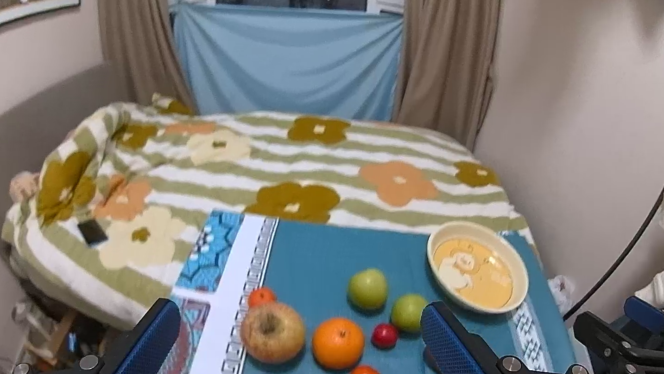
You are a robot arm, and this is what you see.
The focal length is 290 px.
**Starting at the yellow-red apple in the picture, which horizontal direction leads toward the dark phone, right or left?**
left

**To slide the yellow-red apple toward the dark phone, which way should I push it, right or left, from the camera's view?**
left

**If pixels are streamed from the bottom row upward, does the yellow-red apple arrive before the dark phone?**
yes

